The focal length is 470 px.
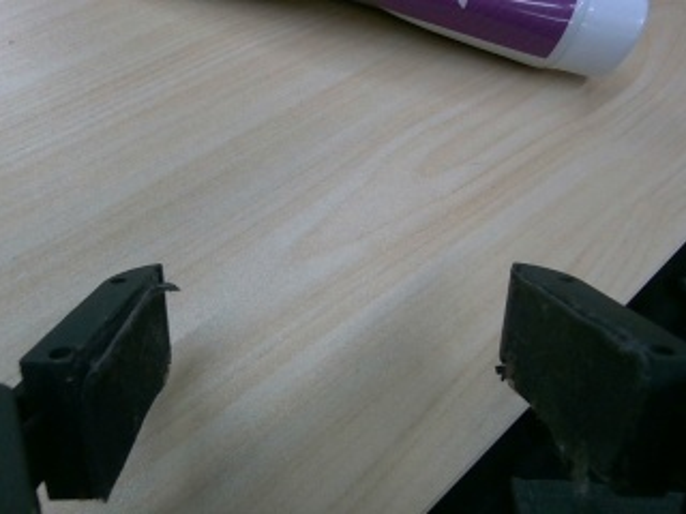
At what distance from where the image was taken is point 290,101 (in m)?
0.152

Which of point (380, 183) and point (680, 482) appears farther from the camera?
point (380, 183)

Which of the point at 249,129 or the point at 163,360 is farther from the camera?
the point at 249,129

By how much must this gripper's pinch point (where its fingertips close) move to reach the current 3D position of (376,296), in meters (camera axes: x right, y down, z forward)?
(0.010, 0.003, 0.013)

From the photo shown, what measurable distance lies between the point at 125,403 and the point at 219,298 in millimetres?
49

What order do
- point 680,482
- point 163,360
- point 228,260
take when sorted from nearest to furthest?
1. point 680,482
2. point 163,360
3. point 228,260

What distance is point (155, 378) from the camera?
0.084 metres

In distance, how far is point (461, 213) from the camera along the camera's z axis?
0.144 m

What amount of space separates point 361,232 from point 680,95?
0.463ft

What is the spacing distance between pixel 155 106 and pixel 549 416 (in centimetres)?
13.5

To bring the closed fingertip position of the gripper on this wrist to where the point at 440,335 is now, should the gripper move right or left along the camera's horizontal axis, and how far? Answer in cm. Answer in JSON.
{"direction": "right", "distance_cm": 2.6}

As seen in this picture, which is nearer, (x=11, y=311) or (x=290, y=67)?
(x=11, y=311)

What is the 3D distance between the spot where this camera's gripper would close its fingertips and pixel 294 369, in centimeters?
2.3

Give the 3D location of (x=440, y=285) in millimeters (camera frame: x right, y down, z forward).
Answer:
(27, 8, 131)

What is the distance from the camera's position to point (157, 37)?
0.510 ft

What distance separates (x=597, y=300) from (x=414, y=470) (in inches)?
2.22

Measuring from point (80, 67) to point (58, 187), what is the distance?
0.047m

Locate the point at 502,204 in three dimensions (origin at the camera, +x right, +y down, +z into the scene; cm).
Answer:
(4.9, -1.6, 14.8)

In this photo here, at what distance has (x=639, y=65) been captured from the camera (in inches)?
7.46

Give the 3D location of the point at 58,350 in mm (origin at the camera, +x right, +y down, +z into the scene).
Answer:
(-39, 13, 60)

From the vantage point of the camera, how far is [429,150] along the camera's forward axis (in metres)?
0.153

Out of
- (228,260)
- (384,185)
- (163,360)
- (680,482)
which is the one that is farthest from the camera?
(384,185)

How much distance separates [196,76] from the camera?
0.150m

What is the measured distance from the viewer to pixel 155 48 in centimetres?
15.3

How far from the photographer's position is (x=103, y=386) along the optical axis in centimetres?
6.3

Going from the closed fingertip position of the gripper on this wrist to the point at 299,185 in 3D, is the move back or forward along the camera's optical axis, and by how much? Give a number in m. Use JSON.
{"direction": "forward", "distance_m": 0.024}
